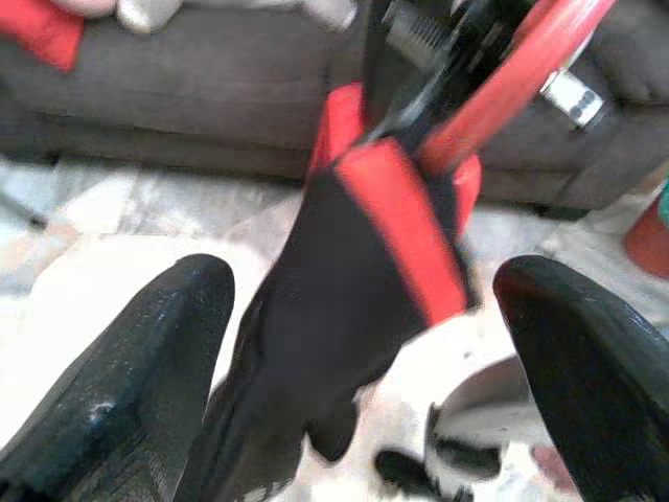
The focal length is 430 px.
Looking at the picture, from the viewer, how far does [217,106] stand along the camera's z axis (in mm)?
927

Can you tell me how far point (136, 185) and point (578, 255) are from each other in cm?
124.3

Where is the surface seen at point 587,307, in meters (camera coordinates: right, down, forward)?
(0.043, 0.010, 0.072)

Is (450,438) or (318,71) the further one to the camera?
(318,71)

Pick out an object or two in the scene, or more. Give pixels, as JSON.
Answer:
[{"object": "garment", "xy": [344, 304]}]

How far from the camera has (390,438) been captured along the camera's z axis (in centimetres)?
82.8

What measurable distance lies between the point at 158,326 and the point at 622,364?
0.072m

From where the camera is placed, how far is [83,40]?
84.3 cm

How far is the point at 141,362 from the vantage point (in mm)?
62

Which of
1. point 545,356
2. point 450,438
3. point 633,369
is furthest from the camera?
point 450,438

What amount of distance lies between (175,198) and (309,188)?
3.458 ft

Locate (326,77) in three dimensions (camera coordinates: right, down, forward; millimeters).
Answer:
(-27, -388, 939)

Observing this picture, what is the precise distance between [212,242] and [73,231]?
1.062 feet

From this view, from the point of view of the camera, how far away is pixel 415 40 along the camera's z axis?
0.591 feet

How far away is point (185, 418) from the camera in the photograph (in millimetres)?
73

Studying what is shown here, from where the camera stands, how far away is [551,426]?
0.079 meters

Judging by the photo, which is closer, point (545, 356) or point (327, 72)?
point (545, 356)

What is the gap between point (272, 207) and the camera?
1.159 meters
